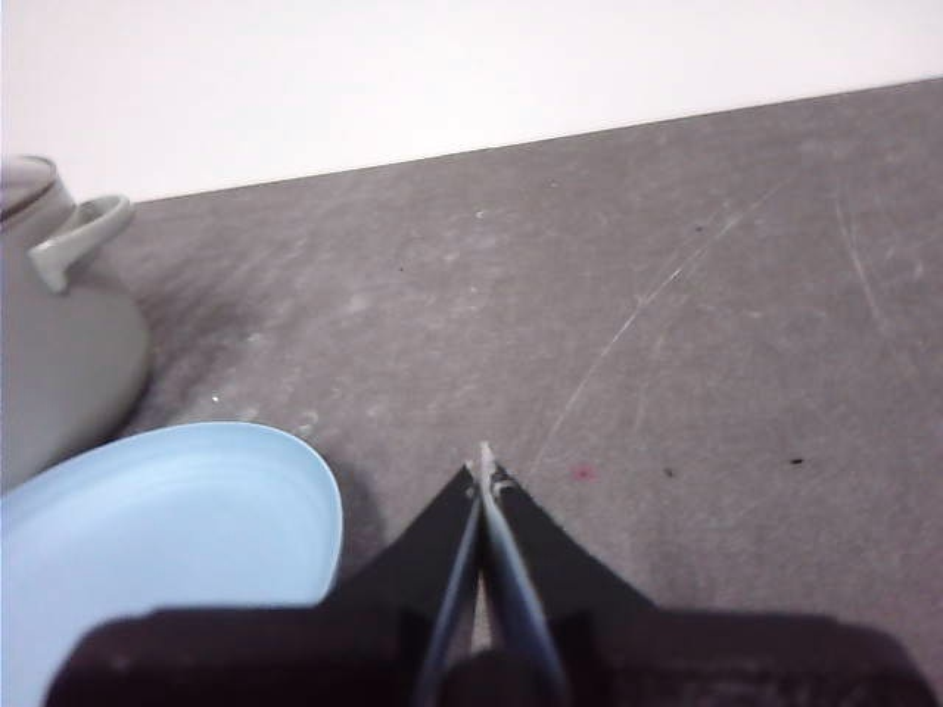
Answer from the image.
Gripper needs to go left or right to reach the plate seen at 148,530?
Left
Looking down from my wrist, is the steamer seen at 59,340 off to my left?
Yes
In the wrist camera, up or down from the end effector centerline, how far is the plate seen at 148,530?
4.6 inches down
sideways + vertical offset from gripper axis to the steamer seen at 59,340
8.3 inches left / 1.7 inches down
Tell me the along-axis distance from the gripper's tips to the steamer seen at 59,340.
7.8 inches
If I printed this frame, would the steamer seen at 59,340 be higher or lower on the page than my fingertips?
Higher
